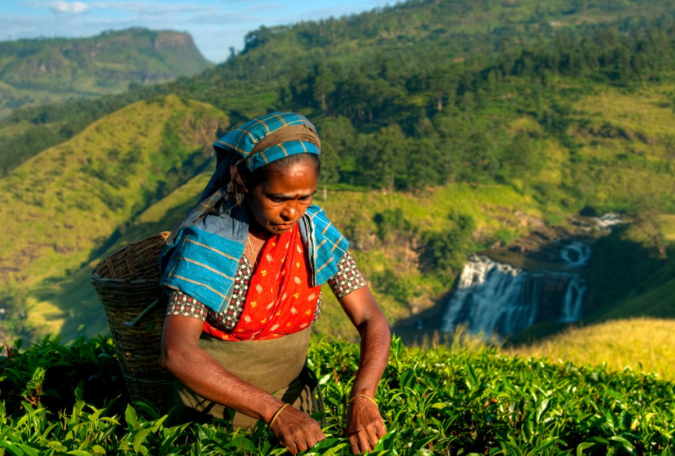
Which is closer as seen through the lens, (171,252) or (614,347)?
(171,252)

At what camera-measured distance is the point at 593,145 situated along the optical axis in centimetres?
7157

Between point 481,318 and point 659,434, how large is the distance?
173 ft

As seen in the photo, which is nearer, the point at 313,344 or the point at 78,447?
the point at 78,447

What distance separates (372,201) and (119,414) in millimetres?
59792

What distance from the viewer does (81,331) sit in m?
3.48

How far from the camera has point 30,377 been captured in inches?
124

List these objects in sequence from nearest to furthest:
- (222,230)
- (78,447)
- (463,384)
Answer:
(78,447)
(222,230)
(463,384)

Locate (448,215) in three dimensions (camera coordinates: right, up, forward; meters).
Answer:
(10.73, 1.16, 62.31)

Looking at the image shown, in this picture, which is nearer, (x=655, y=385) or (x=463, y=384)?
(x=463, y=384)

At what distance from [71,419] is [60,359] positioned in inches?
59.1

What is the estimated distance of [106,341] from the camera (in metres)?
3.76

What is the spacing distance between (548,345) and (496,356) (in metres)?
4.00

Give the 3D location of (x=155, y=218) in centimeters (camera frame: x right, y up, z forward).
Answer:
(-2136, 115, 7565)

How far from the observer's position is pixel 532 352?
25.1 feet

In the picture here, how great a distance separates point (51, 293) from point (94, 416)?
3197 inches

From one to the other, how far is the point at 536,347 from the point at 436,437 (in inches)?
300

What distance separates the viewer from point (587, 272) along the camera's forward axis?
52.5 m

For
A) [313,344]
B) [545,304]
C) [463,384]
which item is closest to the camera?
[463,384]

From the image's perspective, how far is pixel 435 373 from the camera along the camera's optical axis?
379 centimetres

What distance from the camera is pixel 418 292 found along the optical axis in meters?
57.2

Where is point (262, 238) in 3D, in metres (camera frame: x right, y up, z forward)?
(-0.28, -0.04, 2.45)

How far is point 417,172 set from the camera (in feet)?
209
